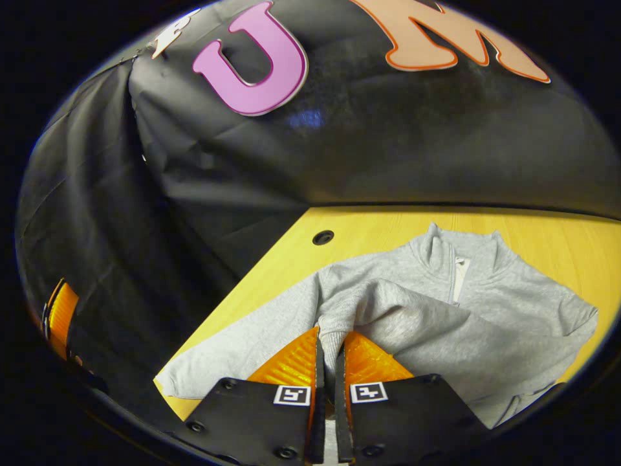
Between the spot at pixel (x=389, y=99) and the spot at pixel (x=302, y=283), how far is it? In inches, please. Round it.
The distance of the spot at pixel (x=302, y=283) from the spot at pixel (x=389, y=99) is about 16 in.
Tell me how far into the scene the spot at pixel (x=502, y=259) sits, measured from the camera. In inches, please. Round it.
The distance between the lens and the spot at pixel (x=502, y=259) is 8 in.
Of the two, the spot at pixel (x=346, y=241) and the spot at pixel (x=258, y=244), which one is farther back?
Between the spot at pixel (x=346, y=241) and the spot at pixel (x=258, y=244), the more distant from the lens is the spot at pixel (x=258, y=244).
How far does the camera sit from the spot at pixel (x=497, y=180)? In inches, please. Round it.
The camera's distance to the spot at pixel (x=497, y=180) comes out to 10 in.
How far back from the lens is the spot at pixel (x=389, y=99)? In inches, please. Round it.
The scene depth at the spot at pixel (x=389, y=99) is 10 in.
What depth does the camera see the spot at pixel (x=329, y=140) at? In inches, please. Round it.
The distance from the camera to the spot at pixel (x=329, y=140) is 15 in.
